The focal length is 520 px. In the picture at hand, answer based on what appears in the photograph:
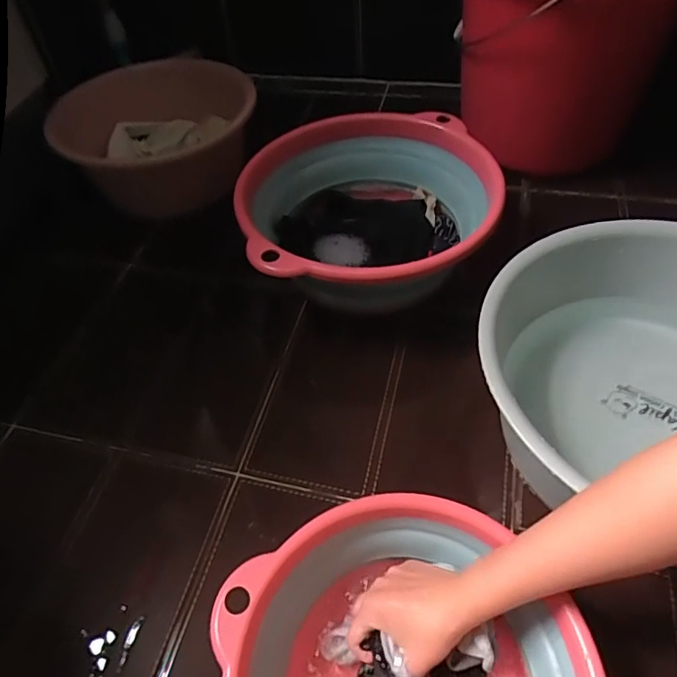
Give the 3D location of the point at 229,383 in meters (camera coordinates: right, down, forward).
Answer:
(-0.209, 0.086, 0.998)

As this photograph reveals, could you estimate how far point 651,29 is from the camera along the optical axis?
0.750 metres

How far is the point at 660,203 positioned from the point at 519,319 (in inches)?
16.17

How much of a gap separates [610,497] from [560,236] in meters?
0.355

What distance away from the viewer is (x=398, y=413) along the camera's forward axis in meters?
0.752

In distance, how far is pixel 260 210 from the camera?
0.729 meters

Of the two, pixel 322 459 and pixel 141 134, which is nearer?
pixel 322 459

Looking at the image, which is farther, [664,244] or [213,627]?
[664,244]

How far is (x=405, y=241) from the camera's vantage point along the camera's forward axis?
2.498ft

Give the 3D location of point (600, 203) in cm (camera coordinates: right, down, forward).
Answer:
(43.0, -22.1, 85.0)

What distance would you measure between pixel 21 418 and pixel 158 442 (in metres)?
0.243

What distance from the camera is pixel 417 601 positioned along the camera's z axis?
423mm

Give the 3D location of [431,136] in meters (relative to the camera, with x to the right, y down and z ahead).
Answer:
(0.145, -0.315, 0.806)

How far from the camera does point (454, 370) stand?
0.744 m

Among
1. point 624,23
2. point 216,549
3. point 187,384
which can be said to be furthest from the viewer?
point 187,384

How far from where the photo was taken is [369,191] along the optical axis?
0.858 metres

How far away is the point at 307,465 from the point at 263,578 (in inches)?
15.03

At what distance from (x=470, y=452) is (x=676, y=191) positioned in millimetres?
769

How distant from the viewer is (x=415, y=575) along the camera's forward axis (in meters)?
0.445

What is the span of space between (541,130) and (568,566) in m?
0.863

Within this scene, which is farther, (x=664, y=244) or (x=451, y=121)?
(x=451, y=121)

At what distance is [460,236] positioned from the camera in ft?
2.546

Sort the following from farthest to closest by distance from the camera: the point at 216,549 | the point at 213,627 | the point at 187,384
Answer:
the point at 187,384 → the point at 216,549 → the point at 213,627
